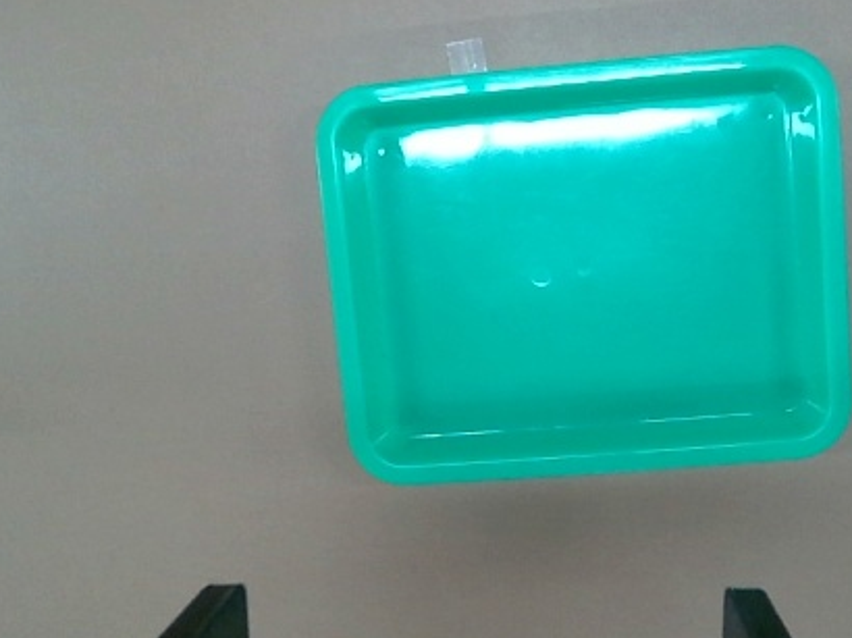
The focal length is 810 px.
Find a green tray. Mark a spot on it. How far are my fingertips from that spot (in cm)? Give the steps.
Where the fingertips would meet: pixel (487, 604), depth ≈ 16.4 cm
Green tray: pixel (589, 258), depth ≈ 53.9 cm
Forward = object depth − fingertip depth = 53.9 − 16.4 = 37.5 cm
Right of the fingertips ≈ 4.4 cm
Down from the fingertips ≈ -9.0 cm
Total distance = √(forward² + right² + down²) = √(37.5² + 4.4² + (-9.0)²) = 38.8 cm
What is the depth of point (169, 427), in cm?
57.2
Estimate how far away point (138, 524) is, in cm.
58.3
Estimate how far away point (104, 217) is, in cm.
55.5
